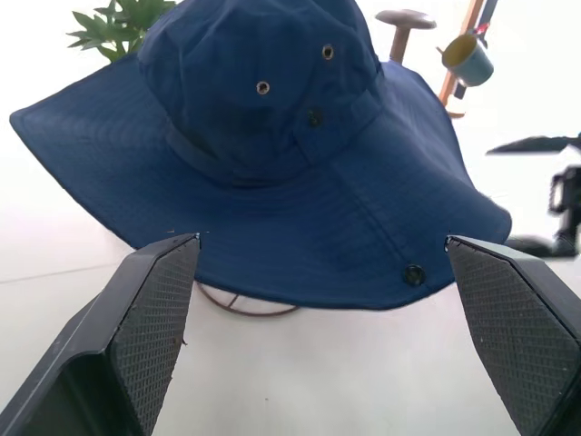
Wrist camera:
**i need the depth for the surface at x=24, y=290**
37.3cm or so.

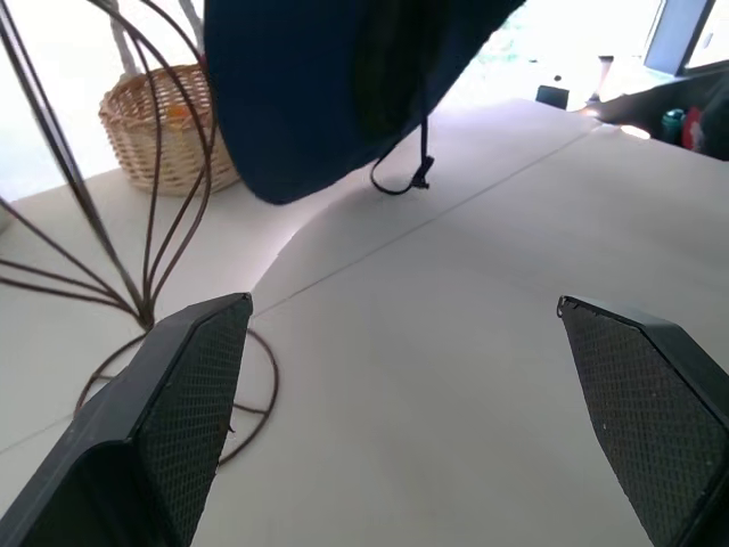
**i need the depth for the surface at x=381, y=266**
46.6cm or so.

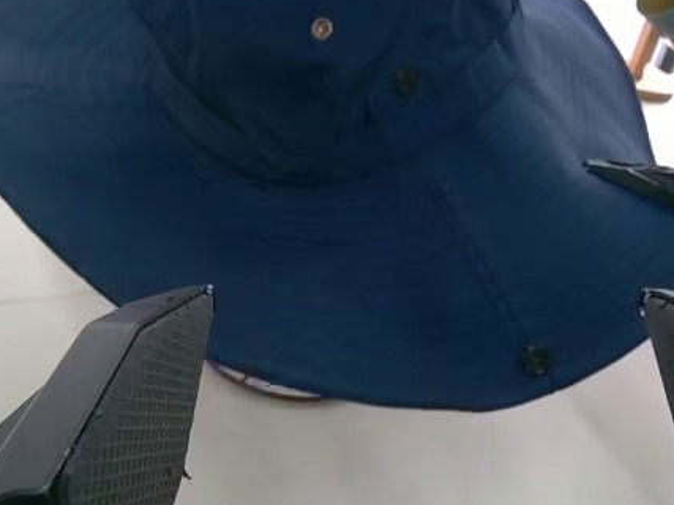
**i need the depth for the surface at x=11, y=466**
6.2cm or so.

